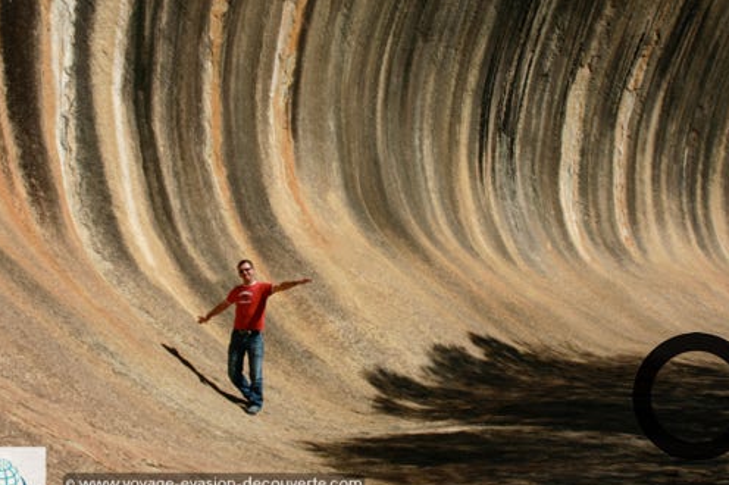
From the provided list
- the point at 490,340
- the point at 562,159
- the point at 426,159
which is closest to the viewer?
the point at 490,340

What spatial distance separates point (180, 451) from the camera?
7168 mm

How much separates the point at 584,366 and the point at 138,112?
6236 millimetres

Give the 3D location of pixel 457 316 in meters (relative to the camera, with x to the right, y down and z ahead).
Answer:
(1.14, 0.91, 14.65)

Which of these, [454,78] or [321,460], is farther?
[454,78]

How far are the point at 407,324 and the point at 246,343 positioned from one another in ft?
14.9

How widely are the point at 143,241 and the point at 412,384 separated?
302 centimetres

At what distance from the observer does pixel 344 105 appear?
16.5m

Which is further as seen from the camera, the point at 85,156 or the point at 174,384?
the point at 85,156

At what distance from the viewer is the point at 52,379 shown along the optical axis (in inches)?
286

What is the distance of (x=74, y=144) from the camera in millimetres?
11558

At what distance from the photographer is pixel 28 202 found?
10.7 meters

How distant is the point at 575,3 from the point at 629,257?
4870 mm

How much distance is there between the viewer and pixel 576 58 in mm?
22211

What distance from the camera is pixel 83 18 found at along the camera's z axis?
12.1 meters

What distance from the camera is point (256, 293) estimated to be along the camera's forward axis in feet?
29.6

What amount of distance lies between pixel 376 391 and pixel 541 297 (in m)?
6.60

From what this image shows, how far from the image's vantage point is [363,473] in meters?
7.57

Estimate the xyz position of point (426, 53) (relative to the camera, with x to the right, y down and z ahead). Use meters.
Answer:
(0.96, -2.91, 18.45)

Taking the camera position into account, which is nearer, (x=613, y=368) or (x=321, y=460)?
(x=321, y=460)

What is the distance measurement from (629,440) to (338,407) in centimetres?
295

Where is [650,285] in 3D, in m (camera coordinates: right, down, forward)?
(5.20, 0.79, 21.71)

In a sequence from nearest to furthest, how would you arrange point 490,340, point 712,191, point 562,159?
point 490,340, point 562,159, point 712,191
